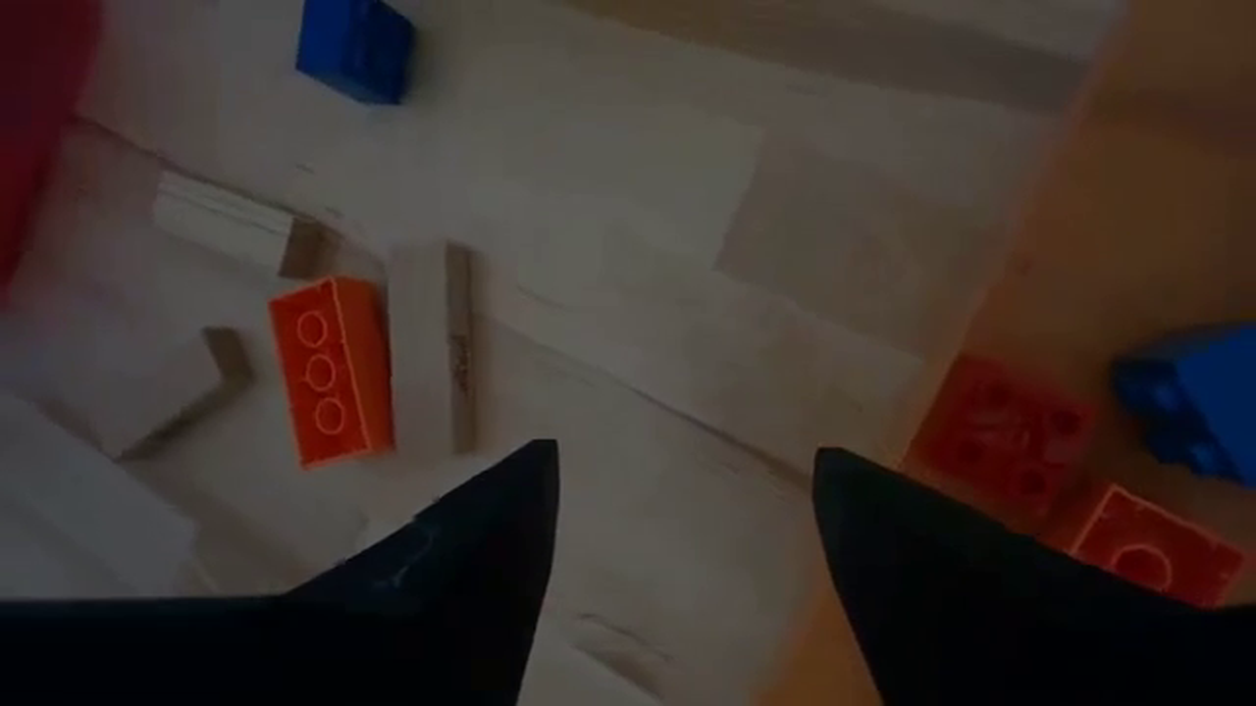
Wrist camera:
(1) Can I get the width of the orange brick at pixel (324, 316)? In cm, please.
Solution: Around 3.8 centimetres across.
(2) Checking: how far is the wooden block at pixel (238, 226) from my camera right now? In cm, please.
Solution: The camera is 24.8 centimetres from the wooden block at pixel (238, 226).
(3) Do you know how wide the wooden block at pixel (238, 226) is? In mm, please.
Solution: That'd be about 22 millimetres.
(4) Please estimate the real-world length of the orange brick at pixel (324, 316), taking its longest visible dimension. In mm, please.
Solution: It comes to about 62 millimetres.
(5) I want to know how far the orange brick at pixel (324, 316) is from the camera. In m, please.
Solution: It's about 0.227 metres away.
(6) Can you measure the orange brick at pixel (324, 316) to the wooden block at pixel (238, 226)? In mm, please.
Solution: About 62 millimetres apart.
